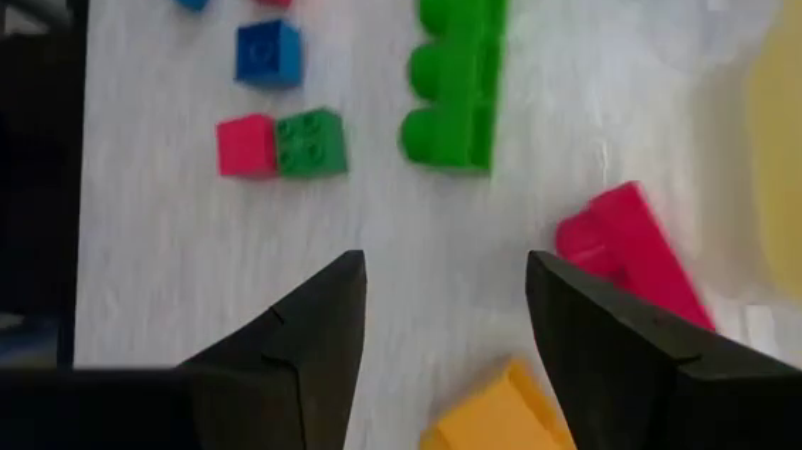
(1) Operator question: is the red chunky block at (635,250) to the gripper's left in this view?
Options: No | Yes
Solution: No
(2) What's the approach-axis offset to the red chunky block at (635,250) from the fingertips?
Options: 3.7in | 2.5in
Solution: 2.5in
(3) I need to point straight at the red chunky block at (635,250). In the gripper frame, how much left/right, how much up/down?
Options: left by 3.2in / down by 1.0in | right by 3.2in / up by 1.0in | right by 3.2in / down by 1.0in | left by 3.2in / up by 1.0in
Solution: right by 3.2in / down by 1.0in
